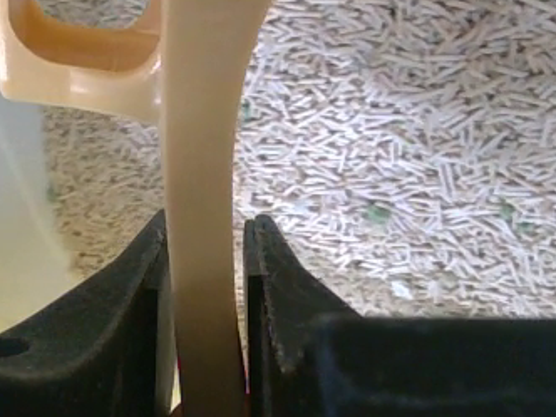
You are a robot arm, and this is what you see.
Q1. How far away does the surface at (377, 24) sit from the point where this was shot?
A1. 15.7 cm, roughly.

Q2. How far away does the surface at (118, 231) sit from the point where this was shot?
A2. 25.1 cm, roughly.

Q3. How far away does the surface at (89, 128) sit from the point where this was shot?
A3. 21.8 cm, roughly.

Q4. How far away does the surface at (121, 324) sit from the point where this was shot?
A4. 8.2 cm, roughly.

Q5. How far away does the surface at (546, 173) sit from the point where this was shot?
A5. 17.4 cm, roughly.

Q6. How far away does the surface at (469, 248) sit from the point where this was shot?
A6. 19.8 cm, roughly.

